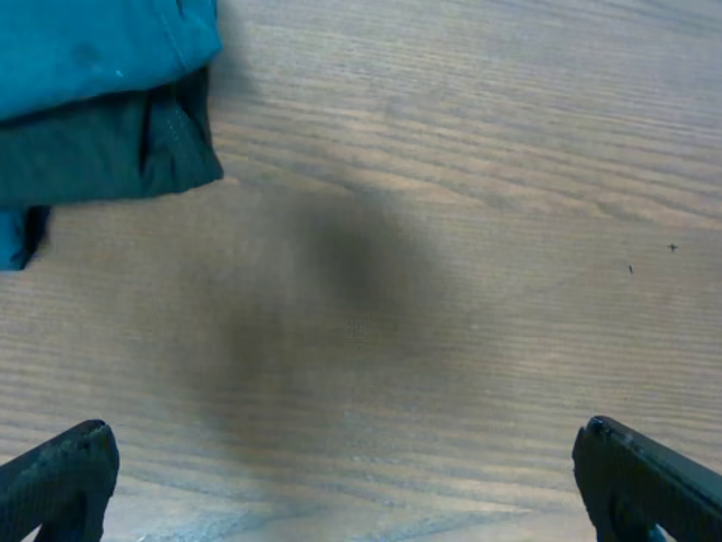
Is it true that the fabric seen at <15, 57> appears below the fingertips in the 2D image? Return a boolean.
False
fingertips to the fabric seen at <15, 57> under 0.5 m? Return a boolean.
True
